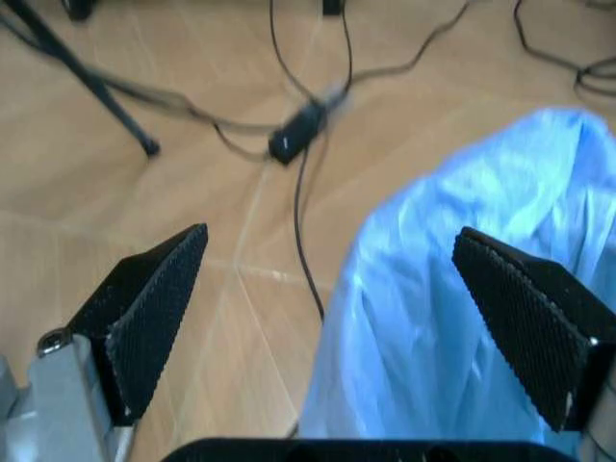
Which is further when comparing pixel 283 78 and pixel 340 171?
pixel 283 78

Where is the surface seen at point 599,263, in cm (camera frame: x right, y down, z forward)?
(19.7, 1.4, 21.0)

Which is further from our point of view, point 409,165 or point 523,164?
point 409,165

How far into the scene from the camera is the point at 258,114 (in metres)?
0.711

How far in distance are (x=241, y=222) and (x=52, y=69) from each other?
0.816 meters

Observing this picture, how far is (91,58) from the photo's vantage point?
3.066 ft

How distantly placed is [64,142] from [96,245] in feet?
1.033

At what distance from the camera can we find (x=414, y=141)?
61.1 cm

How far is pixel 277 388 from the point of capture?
422 mm

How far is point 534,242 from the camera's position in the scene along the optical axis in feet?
0.721

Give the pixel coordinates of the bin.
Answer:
(462, 279)

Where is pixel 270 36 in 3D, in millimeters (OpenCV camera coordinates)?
(-102, -419, 873)

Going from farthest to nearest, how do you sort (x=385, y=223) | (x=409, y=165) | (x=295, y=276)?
(x=409, y=165) > (x=295, y=276) > (x=385, y=223)

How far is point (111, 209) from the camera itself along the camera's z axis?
2.042 ft

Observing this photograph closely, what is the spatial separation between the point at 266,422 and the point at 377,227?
28.6cm

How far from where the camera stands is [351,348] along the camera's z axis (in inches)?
7.09

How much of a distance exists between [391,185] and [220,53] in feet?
1.897

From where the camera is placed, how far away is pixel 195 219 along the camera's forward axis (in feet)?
1.929
